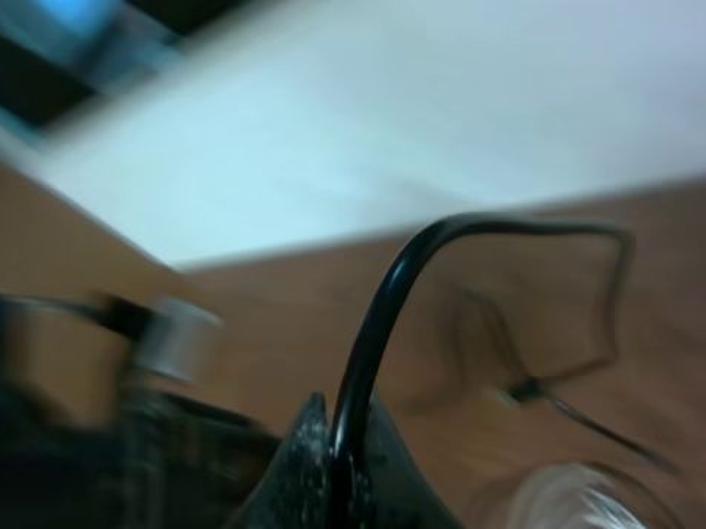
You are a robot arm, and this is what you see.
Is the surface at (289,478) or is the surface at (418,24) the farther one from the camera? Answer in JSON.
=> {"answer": "surface at (418,24)"}
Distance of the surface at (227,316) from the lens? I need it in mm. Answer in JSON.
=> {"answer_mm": 874}
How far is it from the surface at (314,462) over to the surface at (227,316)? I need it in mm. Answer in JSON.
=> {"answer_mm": 837}
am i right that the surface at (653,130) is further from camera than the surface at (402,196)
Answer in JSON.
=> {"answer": false}
